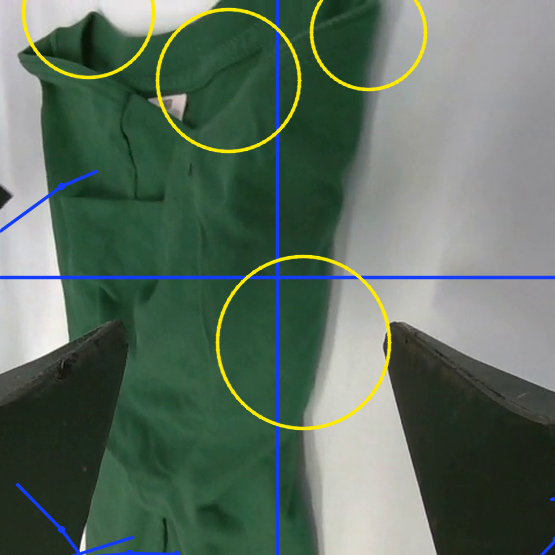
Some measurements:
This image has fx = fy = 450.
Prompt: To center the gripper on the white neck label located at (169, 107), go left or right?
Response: Left.

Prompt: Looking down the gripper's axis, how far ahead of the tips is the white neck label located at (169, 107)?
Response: 0.148 m.

